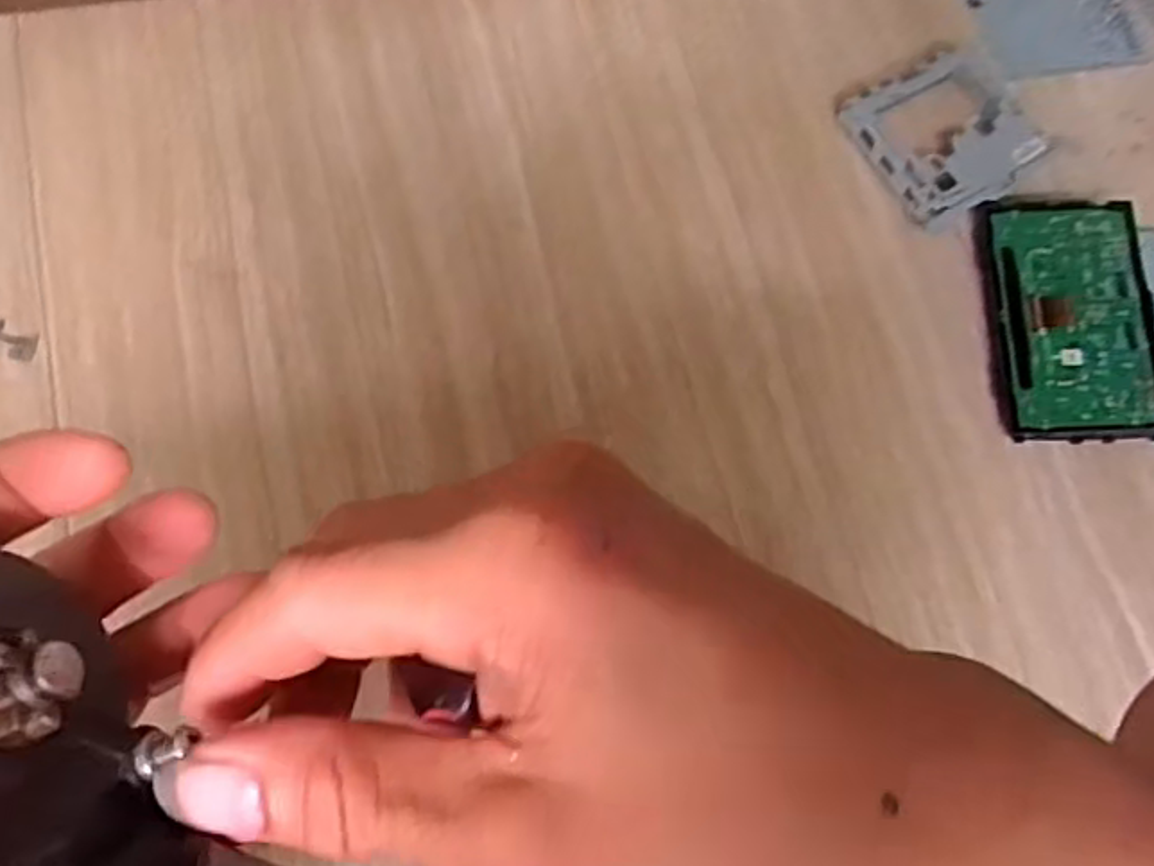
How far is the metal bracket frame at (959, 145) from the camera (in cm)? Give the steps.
Endpoints: (897, 72), (995, 199)
True span: about 12.9 cm
Apparent span = sqrt((995 - 897)^2 + (199 - 72)^2) = 160 px
Focal length: about 1010 px
Depth = focal length * true span / apparent span = 1010 * 12.9 / 160 = 81.4 cm
